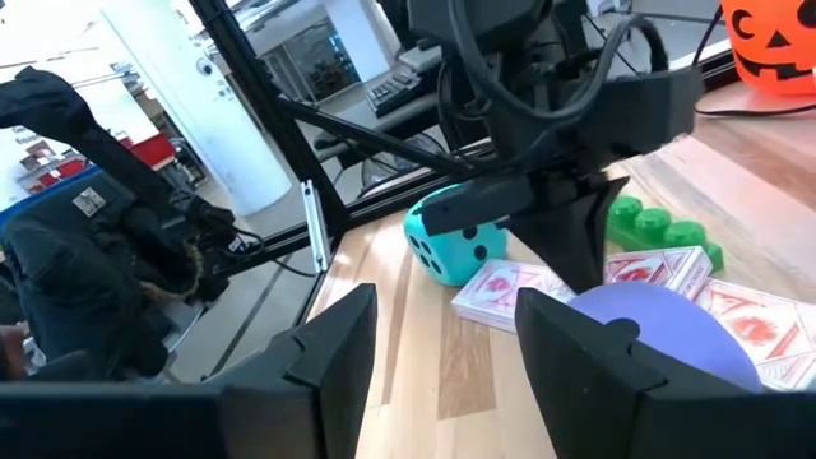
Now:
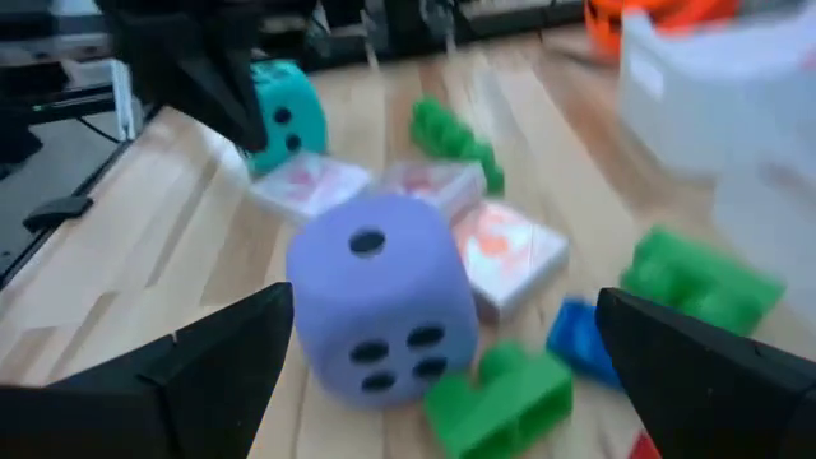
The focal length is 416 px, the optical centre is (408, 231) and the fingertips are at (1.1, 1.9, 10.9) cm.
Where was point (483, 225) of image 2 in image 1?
[725, 308]
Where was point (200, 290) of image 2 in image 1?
[434, 403]
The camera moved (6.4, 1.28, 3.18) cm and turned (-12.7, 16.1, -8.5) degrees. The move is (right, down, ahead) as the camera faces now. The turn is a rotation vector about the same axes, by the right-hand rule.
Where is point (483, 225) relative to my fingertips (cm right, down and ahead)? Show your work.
In image 1: (725, 308)
Lens distortion: small
Corrected for the turn = (725, 308) rotated by (12.7, -16.1, 8.5) degrees = (559, 241)
Shift in x = 559 - 483 = 76 px
Pixels from centre = 559 - 408 = 151 px
Depth = (focal length * move right - pixels from centre * move ahead) / shift = (416 * 6.4 - 151 * 3.18) / 76 = (2662.4 - 480.18) / 76 = 2182.22 / 76 = 28.7 cm
Right of the camera = (x - centre x) * depth / focal length = (483 - 408) * 28.7 / 416 = 5.2 cm
Down from the camera = (y - centre y) * depth / focal length = (225 - 231) * 28.7 / 416 = -0.4 cm
From the fingertips = (right, down, depth) - fingertips = (5.2, -0.4, 28.7) - (1.1, 1.9, 10.9) = (4.1, -2.3, 17.8) cm
If I closed now, would that point be between the fingertips? no
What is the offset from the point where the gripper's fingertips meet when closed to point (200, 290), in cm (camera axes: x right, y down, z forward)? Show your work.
In image 1: (434, 403)
Lens distortion: small
Corrected for the turn = (434, 403) rotated by (12.7, -16.1, 8.5) degrees = (299, 299)
Shift in x = 299 - 200 = 99 px
Pixels from centre = 299 - 408 = -109 px
Depth = (focal length * move right - pixels from centre * move ahead) / shift = (416 * 6.4 - (-109) * 3.18) / 99 = (2662.4 - (-346.62)) / 99 = 3009.02 / 99 = 30.4 cm
Right of the camera = (x - centre x) * depth / focal length = (200 - 408) * 30.4 / 416 = -15.2 cm
Down from the camera = (y - centre y) * depth / focal length = (290 - 231) * 30.4 / 416 = 4.3 cm
From the fingertips = (right, down, depth) - fingertips = (-15.2, 4.3, 30.4) - (1.1, 1.9, 10.9) = (-16.3, 2.4, 19.5) cm
If I closed now, would that point be between the fingertips? no
